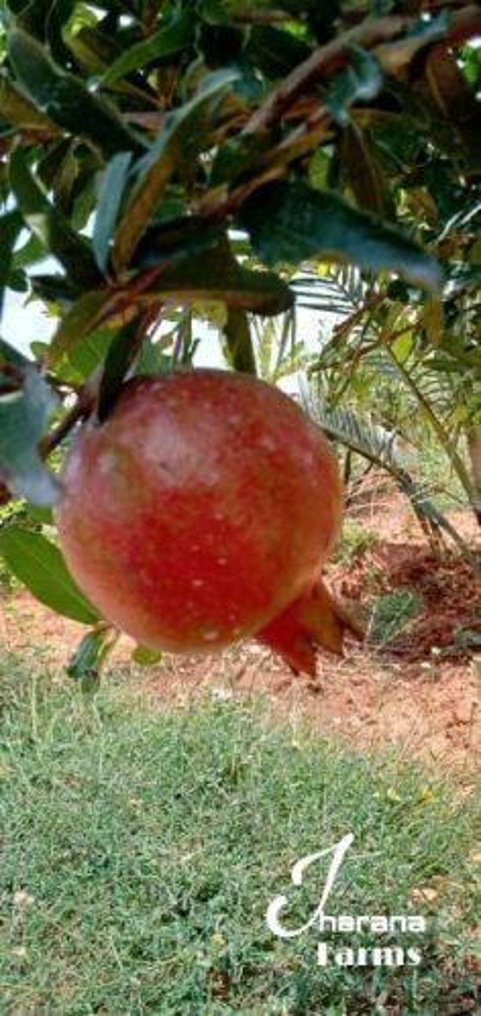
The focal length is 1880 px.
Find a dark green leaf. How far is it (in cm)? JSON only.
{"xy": [166, 161], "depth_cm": 48.3}
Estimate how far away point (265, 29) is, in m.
0.566
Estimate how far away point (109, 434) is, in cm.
54.7
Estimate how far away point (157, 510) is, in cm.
53.6
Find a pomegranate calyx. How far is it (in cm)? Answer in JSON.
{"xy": [310, 630], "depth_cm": 59.7}
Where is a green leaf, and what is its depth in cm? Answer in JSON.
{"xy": [331, 235], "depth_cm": 47.2}
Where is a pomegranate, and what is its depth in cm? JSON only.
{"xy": [204, 516], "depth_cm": 53.6}
